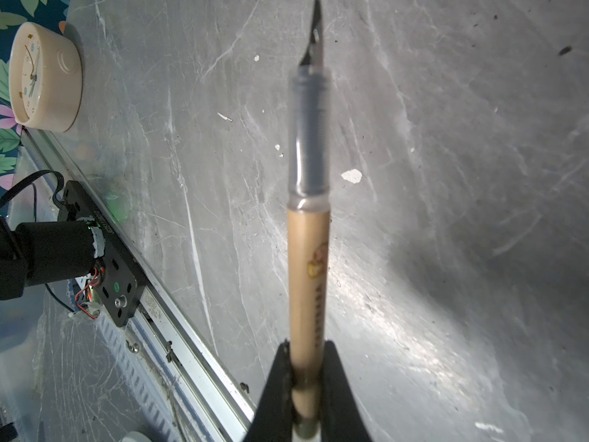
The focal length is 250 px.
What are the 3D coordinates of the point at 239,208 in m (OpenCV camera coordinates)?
(-0.045, -0.010, 0.209)

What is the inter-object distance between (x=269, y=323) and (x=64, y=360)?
37.9 centimetres

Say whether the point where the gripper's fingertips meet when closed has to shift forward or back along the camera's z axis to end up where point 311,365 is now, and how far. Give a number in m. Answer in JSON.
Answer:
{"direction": "back", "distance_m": 0.020}

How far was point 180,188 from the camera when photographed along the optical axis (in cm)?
24.7

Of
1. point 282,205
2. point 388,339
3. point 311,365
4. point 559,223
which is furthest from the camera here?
point 282,205

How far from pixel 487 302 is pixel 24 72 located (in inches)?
22.74

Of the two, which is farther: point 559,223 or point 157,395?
point 157,395

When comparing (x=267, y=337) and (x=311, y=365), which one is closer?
(x=311, y=365)

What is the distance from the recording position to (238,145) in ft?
0.678

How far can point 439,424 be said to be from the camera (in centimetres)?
14.1

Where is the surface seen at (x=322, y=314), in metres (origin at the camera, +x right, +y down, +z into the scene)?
(0.009, 0.026, 0.074)

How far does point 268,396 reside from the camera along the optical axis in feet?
0.226

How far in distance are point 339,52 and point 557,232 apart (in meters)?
0.153

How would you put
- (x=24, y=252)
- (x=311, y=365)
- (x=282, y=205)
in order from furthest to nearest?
(x=24, y=252)
(x=282, y=205)
(x=311, y=365)

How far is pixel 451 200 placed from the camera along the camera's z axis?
5.22 inches

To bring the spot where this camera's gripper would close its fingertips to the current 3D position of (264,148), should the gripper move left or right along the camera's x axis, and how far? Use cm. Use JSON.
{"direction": "left", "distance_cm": 2.5}

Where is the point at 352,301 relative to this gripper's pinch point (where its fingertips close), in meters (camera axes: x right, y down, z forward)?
(0.036, 0.002, 0.068)

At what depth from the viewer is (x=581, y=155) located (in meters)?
0.106

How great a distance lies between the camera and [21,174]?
0.457 m

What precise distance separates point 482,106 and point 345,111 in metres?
0.074

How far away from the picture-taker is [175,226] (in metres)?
0.253

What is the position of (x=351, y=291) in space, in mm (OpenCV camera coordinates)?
(38, 43, 164)

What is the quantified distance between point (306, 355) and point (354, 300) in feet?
0.315

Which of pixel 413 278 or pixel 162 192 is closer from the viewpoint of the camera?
pixel 413 278

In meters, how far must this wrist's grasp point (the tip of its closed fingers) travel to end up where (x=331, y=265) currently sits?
0.080

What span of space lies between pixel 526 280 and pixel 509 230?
2.4cm

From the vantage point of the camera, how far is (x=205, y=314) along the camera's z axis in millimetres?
236
